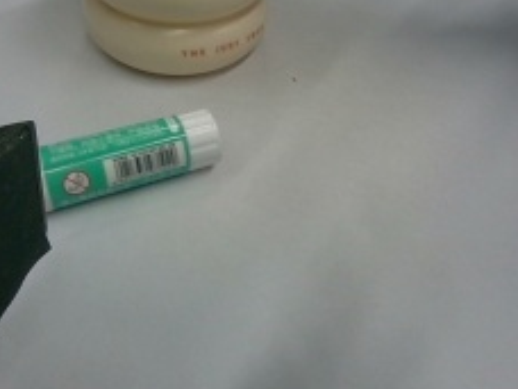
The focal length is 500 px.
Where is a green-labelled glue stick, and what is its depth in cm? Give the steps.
Location: (96, 164)
Opposite edges: (122, 128), (136, 186)
Size in the image = sqrt((136 - 122)**2 + (186 - 128)**2) = 60 px
Physical size ~ 2.4 cm
Distance from the camera = focal length * physical size / size in the image = 500 * 2.4 / 60 = 20.0 cm
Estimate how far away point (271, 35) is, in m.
0.302
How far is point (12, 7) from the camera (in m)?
0.299
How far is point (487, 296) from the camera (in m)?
0.189
